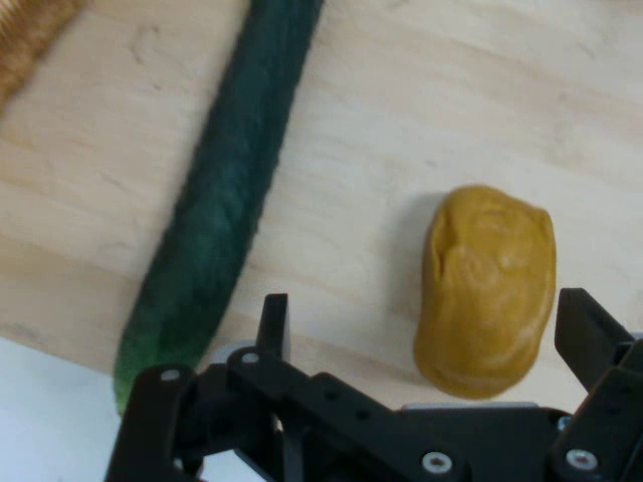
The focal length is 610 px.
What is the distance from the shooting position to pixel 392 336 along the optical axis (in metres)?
0.277

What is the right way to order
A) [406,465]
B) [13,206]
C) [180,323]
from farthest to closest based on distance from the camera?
1. [13,206]
2. [180,323]
3. [406,465]

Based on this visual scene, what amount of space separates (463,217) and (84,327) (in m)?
0.173

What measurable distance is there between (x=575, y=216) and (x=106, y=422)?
0.765ft

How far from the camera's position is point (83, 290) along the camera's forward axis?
278 millimetres

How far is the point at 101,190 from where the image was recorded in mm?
288

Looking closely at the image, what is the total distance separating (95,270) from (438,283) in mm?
154

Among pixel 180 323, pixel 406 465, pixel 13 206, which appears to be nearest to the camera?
pixel 406 465

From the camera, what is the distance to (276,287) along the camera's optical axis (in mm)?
280

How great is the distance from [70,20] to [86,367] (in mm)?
169

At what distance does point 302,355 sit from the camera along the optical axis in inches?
10.79

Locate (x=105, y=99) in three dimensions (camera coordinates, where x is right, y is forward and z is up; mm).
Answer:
(-105, 298, 68)

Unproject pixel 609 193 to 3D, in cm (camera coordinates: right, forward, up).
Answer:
(13.7, 29.4, 2.3)

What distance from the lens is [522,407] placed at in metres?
0.119

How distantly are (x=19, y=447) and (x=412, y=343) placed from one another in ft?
0.579

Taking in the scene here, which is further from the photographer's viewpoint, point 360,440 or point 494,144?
point 494,144

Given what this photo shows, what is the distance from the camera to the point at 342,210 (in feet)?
0.946

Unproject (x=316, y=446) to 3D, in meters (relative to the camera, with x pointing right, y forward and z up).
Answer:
(-0.001, 0.114, -0.038)

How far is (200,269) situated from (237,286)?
3.2 cm

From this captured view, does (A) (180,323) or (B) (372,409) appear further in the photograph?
(A) (180,323)

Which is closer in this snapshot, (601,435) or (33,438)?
(601,435)

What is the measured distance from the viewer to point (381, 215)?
288 mm

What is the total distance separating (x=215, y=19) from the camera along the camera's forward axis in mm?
308
